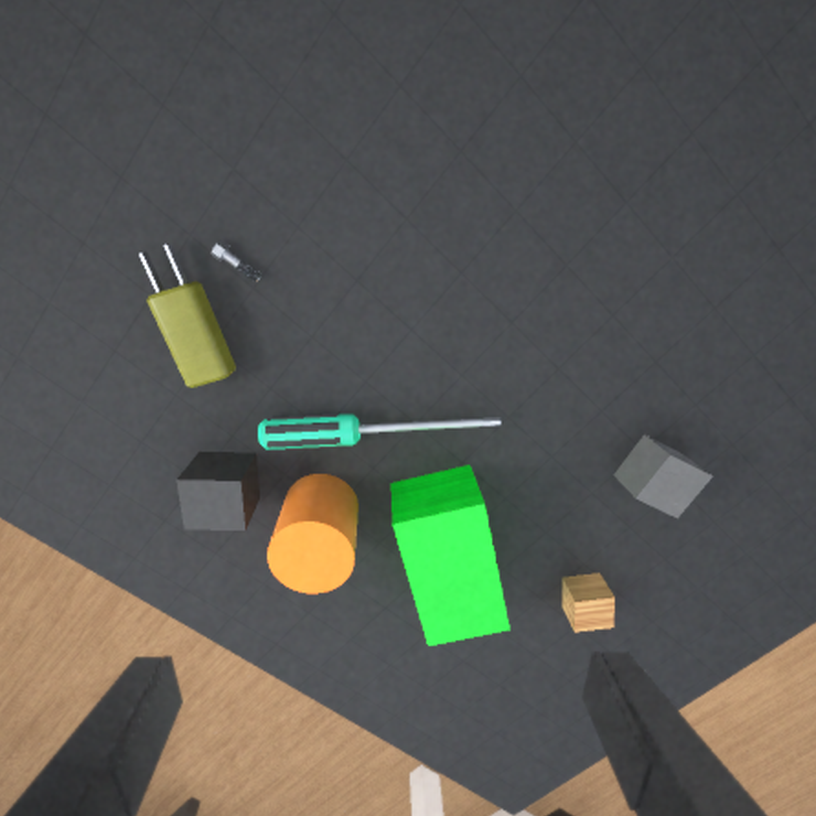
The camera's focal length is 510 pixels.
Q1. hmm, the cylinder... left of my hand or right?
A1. Left

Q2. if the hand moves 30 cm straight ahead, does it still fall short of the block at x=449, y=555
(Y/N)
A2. N

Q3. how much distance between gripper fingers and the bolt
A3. ~21.0 cm

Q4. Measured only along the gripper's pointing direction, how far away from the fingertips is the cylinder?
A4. ~13.2 cm

